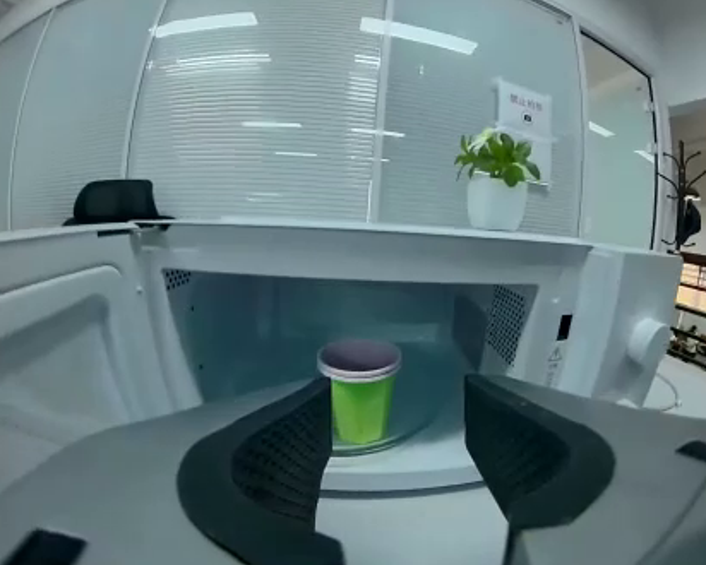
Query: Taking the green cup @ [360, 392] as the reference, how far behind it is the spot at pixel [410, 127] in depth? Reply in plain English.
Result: The depth gap between the green cup @ [360, 392] and the farther spot at pixel [410, 127] is 0.73 metres.
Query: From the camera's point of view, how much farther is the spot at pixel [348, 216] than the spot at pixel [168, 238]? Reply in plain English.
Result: Taking the spot at pixel [168, 238] as the reference, the spot at pixel [348, 216] is farther away by 0.88 metres.
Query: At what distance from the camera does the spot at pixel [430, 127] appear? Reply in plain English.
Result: The spot at pixel [430, 127] is at a depth of 0.96 metres.
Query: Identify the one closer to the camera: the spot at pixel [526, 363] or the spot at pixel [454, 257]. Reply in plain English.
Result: Out of the spot at pixel [526, 363] and the spot at pixel [454, 257], closest to the camera is the spot at pixel [454, 257].
